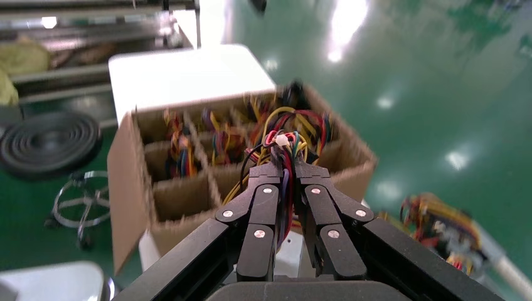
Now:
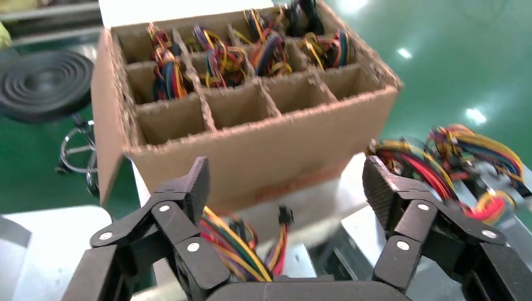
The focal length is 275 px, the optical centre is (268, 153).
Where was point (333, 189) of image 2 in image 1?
hidden
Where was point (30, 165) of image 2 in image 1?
[19, 218]
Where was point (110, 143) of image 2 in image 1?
[130, 219]
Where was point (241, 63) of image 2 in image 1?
[242, 142]
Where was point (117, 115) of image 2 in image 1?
[139, 196]
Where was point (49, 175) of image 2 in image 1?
[39, 230]
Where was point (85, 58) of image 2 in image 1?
[89, 117]
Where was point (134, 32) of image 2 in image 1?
[151, 116]
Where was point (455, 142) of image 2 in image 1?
[423, 213]
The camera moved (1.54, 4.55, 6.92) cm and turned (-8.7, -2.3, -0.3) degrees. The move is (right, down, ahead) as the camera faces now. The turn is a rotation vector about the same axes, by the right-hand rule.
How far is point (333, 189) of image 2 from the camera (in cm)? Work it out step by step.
Match in image 1: hidden, so can't triangulate
Depth ~ 62.6 cm
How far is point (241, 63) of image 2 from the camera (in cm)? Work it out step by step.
Match in image 1: (242, 142)
Lens distortion: small
Without the rotation = (242, 142) rotated by (8.7, 2.3, 0.3) degrees = (253, 100)
Parallax in y = 100 - 63 = 37 px
Pixels from centre = 100 - 153 = -53 px
Depth = (focal length * move down - pixels from centre * move ahead) / parallax = (275 * 4.55 - (-53) * 6.92) / 37 = (1251.25 - (-366.76)) / 37 = 1618.01 / 37 = 43.7 cm
